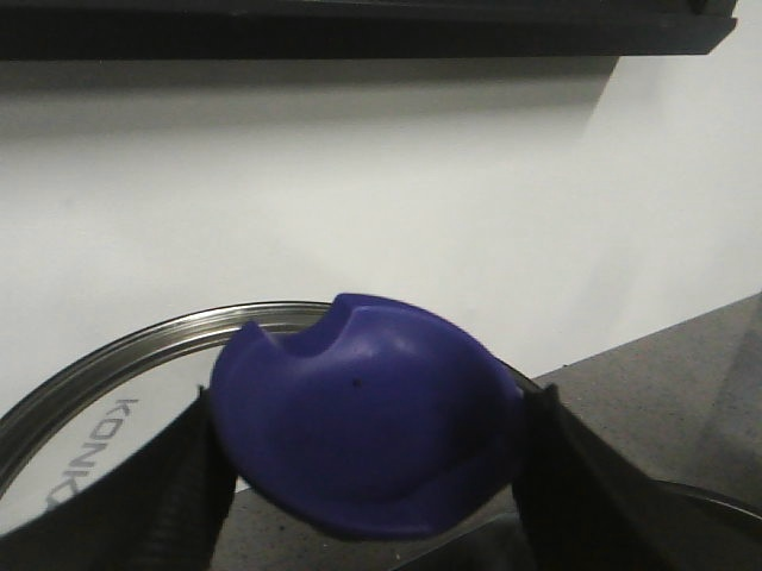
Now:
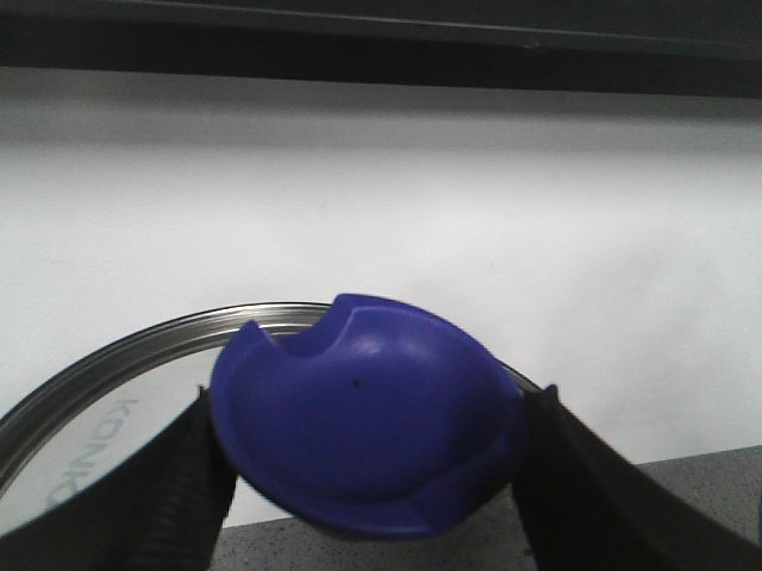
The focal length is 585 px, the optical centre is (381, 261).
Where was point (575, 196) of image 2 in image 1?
[348, 164]
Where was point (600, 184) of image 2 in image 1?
[370, 150]
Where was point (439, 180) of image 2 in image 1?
[202, 159]
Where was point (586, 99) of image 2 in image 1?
[340, 66]
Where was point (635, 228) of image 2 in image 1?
[410, 189]
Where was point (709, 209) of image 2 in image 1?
[473, 164]
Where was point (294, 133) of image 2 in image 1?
[13, 121]
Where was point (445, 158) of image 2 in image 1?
[204, 136]
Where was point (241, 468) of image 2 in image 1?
on the gripper
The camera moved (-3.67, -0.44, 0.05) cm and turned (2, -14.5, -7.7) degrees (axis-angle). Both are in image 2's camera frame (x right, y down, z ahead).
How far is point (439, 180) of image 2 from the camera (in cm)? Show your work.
Match in image 1: (202, 159)
Lens distortion: small
Corrected for the turn = (202, 159) rotated by (-2, 14.5, 7.7) degrees = (368, 171)
Disparity in x = 368 - 439 = -71 px
Pixels from centre = 368 - 381 = -13 px
Depth = (focal length * move right - pixels from centre * move ahead) / disparity = (585 * (-3.67) - (-13) * 0.05) / (-71) = (-2146.95 - (-0.65)) / (-71) = -2146.3 / (-71) = 30.2 cm
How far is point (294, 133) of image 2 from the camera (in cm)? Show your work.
Match in image 1: (13, 121)
Lens distortion: small
Corrected for the turn = (13, 121) rotated by (-2, 14.5, 7.7) degrees = (214, 123)
Disparity in x = 214 - 294 = -80 px
Pixels from centre = 214 - 381 = -167 px
Depth = (focal length * move right - pixels from centre * move ahead) / disparity = (585 * (-3.67) - (-167) * 0.05) / (-80) = (-2146.95 - (-8.35)) / (-80) = -2138.6 / (-80) = 26.7 cm
